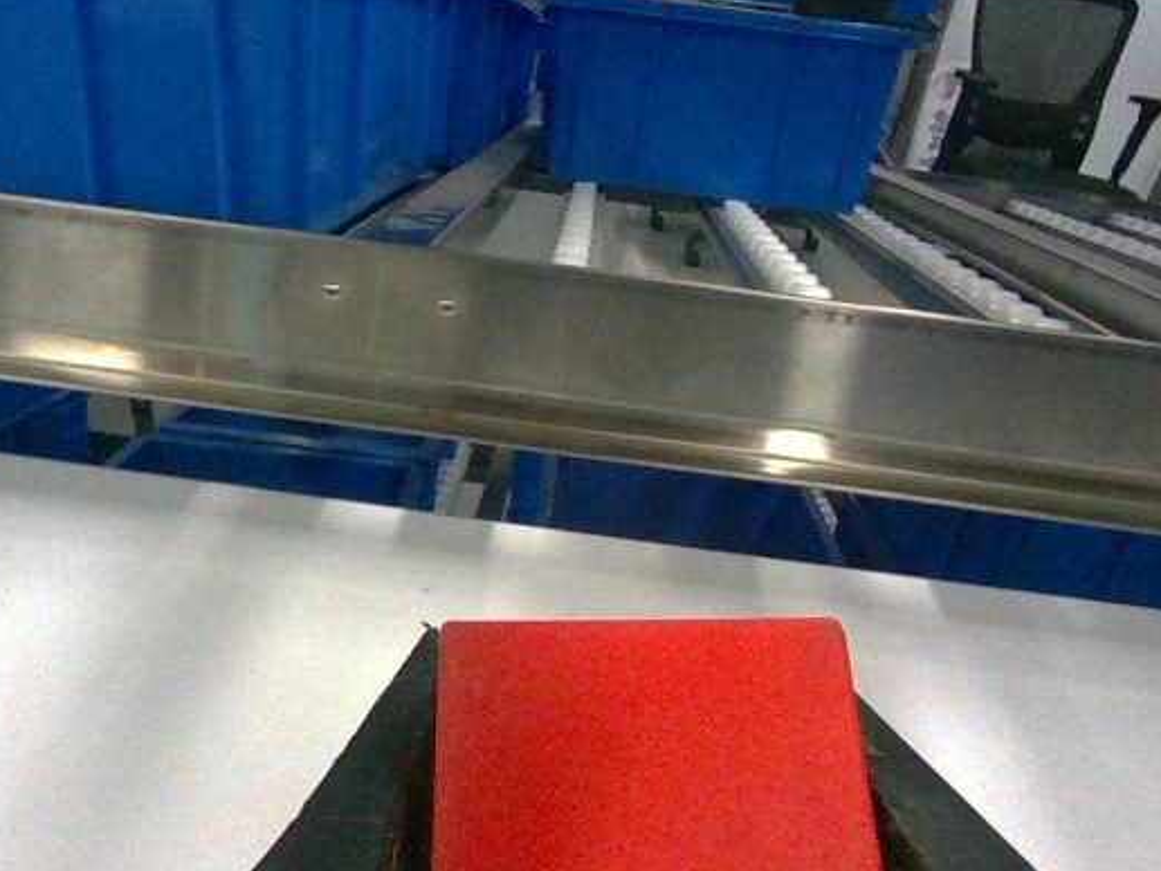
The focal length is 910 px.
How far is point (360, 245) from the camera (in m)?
0.432
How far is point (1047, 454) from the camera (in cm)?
46.4
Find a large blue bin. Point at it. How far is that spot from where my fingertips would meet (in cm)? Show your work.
Where the fingertips would meet: at (616, 668), depth ≈ 10.1 cm
Large blue bin: at (686, 97), depth ≈ 87.5 cm
Forward = object depth − fingertip depth = 87.5 − 10.1 = 77.4 cm
Right of the fingertips ≈ 13.6 cm
Down from the fingertips ≈ -37.9 cm
Straight-line distance = √(forward² + right² + down²) = √(77.4² + 13.6² + (-37.9)²) = 87.2 cm
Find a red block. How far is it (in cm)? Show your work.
Location: (656, 813)
Edges: (436, 801), (870, 801)
Span in the image = 870 − 436 = 434 px
Physical span ≈ 3.5 cm
Distance from the camera = focal length × physical span / span in the image = 910 × 3.5 / 434 = 7.3 cm
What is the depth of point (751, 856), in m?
0.070
